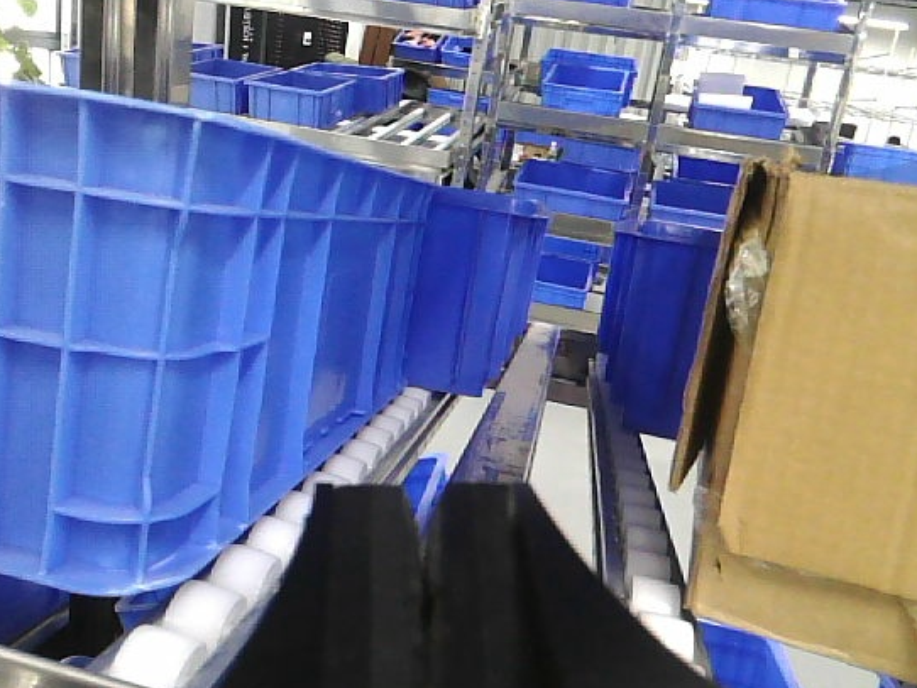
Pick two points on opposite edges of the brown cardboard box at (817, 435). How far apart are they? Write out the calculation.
Physical size ≈ 21.7 cm
Edge pixels: (817, 173), (817, 653)
Size in the image = 653 - 173 = 480 px
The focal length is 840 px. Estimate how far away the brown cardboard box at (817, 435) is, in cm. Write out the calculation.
Depth = focal length * physical size / size in the image = 840 * 21.7 / 480 = 38.0 cm
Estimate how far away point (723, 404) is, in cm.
40.7
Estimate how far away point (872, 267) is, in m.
0.36
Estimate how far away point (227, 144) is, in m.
0.30
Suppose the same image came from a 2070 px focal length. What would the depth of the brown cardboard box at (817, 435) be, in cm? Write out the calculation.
Depth = focal length * physical size / size in the image = 2070 * 21.7 / 480 = 93.6 cm
